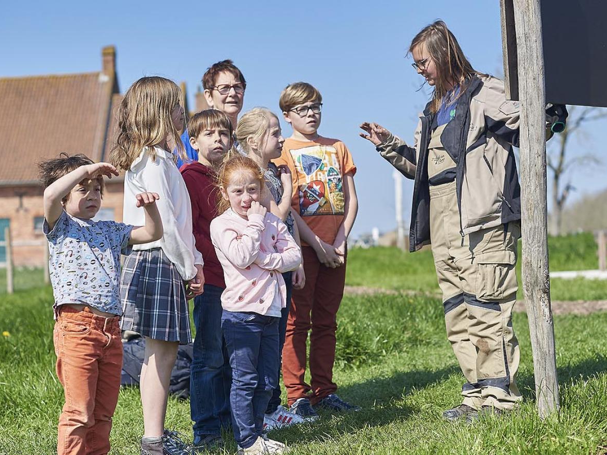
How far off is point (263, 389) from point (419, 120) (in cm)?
192

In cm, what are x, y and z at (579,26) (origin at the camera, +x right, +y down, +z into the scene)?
(139, -102, 386)

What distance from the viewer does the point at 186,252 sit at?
12.5 feet

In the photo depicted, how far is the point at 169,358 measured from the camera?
393cm

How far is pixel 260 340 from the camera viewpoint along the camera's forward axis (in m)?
3.91

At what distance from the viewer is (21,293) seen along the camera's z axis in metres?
15.1

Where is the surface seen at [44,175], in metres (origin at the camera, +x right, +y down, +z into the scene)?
(-1.20, -0.24, 3.58)

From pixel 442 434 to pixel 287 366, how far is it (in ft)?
4.64

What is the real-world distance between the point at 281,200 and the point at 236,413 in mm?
1227

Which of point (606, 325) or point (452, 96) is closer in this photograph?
point (452, 96)

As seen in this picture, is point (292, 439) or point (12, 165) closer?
point (292, 439)

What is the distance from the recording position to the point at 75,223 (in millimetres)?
3592

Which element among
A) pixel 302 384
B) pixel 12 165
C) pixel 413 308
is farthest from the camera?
pixel 12 165

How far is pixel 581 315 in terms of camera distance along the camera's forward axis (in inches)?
339

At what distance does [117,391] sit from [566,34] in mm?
2777

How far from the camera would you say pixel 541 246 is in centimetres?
368

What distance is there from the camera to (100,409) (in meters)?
3.55

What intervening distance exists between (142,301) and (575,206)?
258ft

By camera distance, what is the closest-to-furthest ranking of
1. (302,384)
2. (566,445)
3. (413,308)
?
(566,445) → (302,384) → (413,308)

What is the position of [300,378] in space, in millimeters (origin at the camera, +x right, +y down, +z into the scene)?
(-20, 960, 4880)

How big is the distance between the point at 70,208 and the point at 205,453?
1.40m

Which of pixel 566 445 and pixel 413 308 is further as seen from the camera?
pixel 413 308

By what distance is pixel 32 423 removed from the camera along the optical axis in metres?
5.17
